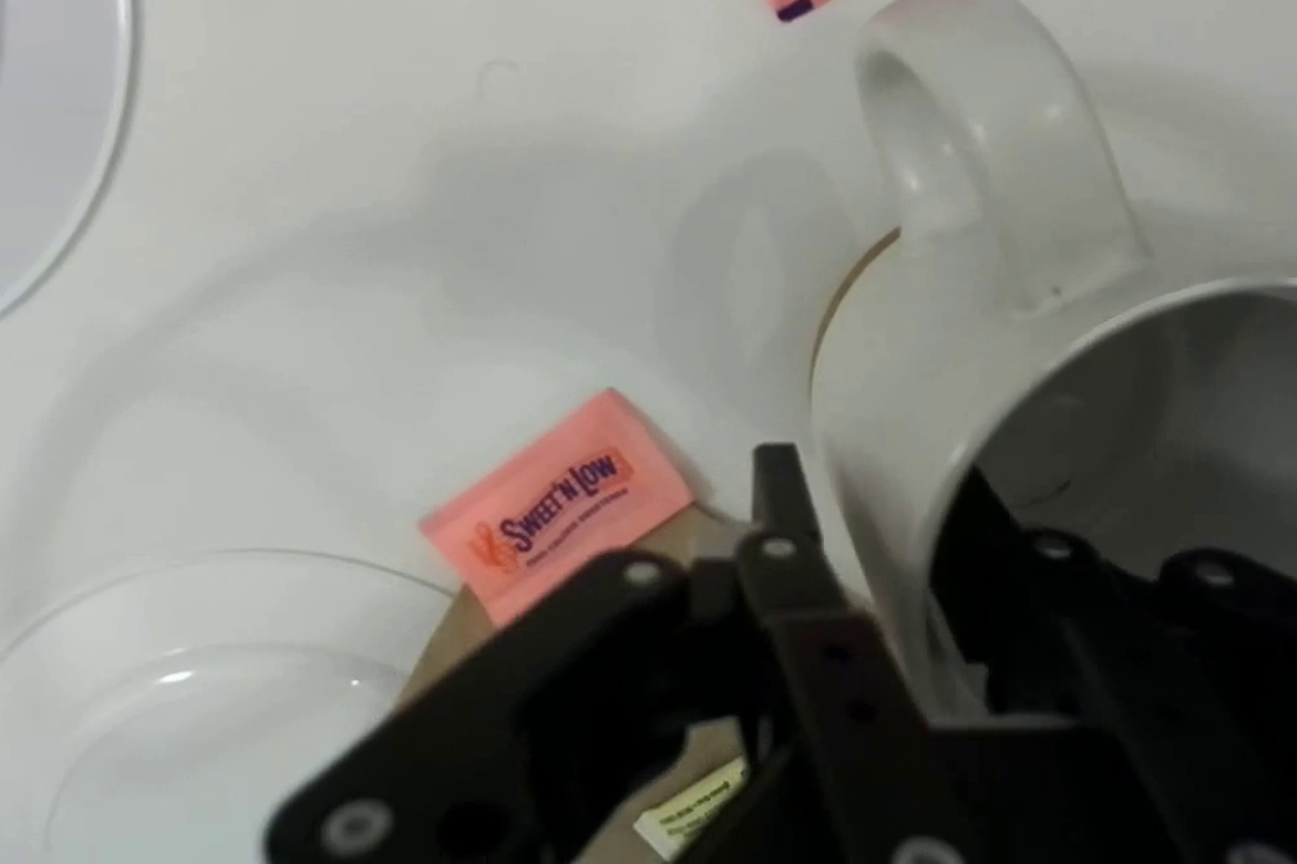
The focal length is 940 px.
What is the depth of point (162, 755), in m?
0.254
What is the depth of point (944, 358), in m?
0.139
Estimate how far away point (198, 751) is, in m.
0.253
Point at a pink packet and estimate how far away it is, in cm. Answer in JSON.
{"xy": [563, 505], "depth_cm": 23.6}
